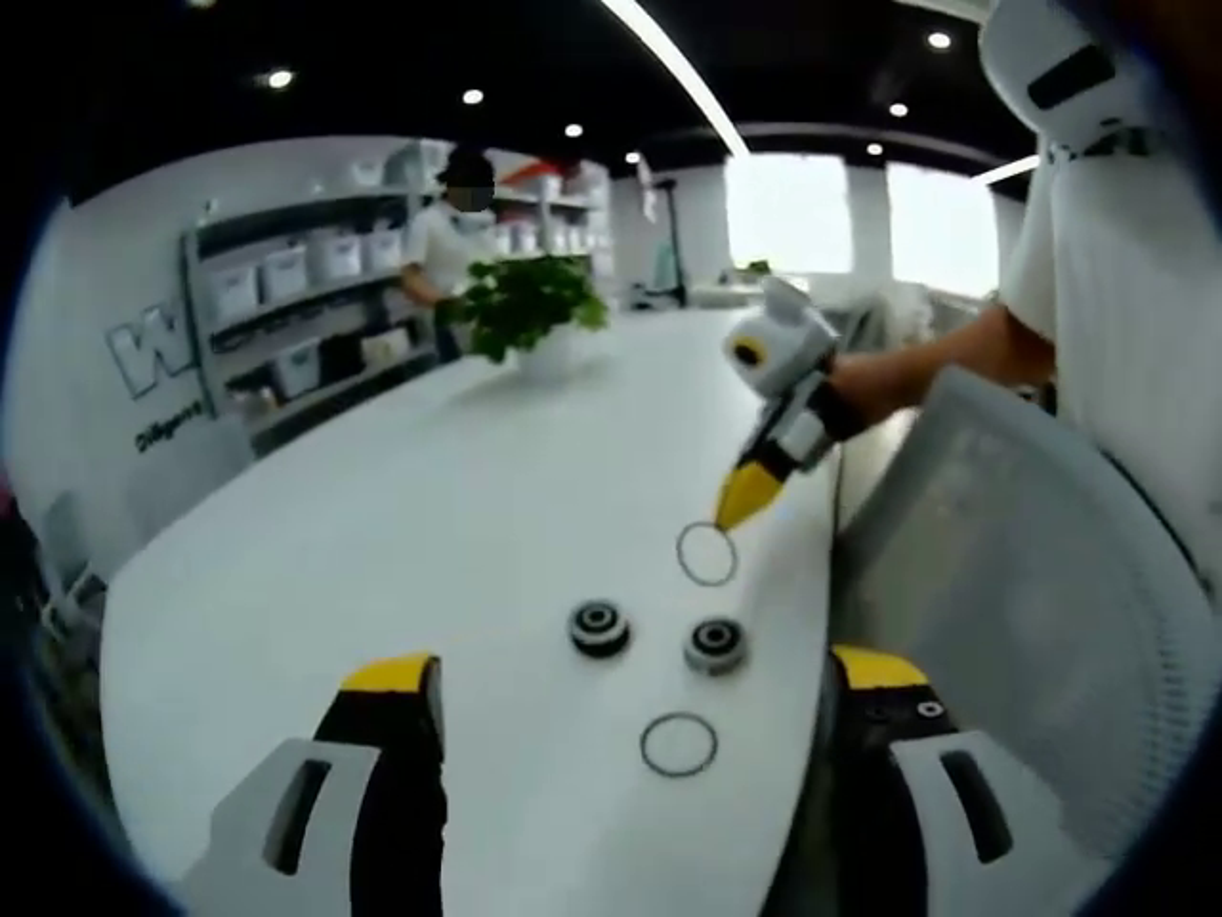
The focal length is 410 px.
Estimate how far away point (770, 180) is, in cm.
384.0
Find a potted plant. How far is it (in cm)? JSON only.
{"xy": [524, 306], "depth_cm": 77.8}
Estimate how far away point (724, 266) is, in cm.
459.2
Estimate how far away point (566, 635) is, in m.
0.28
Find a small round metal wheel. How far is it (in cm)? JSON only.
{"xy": [600, 631], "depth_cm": 25.9}
